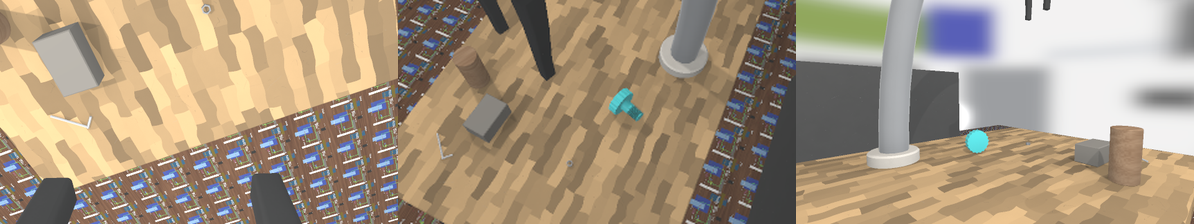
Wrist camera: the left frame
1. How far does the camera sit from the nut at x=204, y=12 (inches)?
I'd estimate 14.8in.
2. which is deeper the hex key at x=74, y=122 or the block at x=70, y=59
My answer is the hex key.
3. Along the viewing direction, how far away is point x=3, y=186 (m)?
Roughly 1.660m from the viewpoint.
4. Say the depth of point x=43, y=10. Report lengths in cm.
37.5cm, roughly.
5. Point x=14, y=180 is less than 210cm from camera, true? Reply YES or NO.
YES.
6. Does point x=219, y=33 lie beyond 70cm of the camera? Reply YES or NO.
NO.
